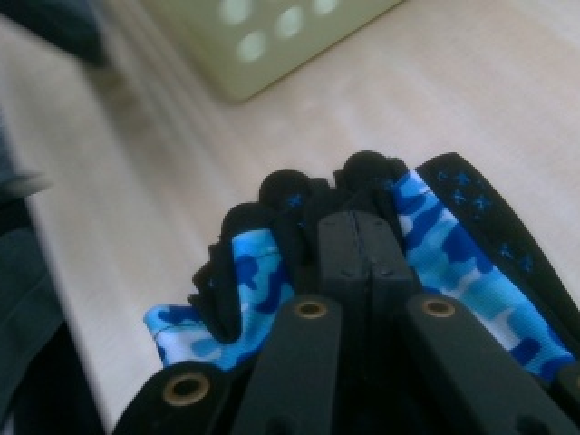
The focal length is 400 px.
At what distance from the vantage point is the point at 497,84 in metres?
0.131

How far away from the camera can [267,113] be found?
5.78 inches

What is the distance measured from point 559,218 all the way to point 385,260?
0.226 feet

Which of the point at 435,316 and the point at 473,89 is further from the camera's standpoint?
the point at 473,89

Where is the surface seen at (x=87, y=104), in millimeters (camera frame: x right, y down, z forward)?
(-84, -47, 169)

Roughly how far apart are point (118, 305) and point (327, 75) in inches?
4.28

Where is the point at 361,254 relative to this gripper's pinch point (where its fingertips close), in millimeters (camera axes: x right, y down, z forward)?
(-1, 1, -32)

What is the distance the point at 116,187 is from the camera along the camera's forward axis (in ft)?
0.488

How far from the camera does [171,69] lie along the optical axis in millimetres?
166

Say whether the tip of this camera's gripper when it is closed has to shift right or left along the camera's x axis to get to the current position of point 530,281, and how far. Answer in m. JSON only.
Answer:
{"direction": "right", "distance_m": 0.042}

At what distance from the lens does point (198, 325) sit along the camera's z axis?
88 millimetres

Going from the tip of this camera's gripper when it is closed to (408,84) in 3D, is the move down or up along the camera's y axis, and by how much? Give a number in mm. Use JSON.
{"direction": "up", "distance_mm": 54}

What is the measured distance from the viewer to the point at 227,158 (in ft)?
0.469

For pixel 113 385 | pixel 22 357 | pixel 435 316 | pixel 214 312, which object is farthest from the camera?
pixel 22 357

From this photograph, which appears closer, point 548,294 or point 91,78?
point 548,294

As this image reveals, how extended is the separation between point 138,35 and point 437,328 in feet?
0.586

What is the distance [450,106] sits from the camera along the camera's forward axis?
132 millimetres

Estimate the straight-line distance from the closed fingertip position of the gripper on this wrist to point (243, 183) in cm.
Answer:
4.4

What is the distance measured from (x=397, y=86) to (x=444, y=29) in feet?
0.101

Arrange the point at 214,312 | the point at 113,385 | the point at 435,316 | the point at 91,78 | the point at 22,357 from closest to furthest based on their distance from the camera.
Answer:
the point at 435,316 → the point at 214,312 → the point at 113,385 → the point at 91,78 → the point at 22,357

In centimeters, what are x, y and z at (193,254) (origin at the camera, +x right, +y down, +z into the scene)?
(-3.1, 1.2, 13.1)

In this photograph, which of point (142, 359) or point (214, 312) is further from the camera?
point (142, 359)

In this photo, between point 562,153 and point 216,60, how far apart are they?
113mm

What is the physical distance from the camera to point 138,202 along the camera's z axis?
144 millimetres

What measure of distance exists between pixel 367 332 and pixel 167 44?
0.154 meters

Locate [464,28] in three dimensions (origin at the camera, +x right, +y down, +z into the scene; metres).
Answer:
(0.066, -0.071, 0.143)

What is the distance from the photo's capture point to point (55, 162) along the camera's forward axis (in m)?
0.160
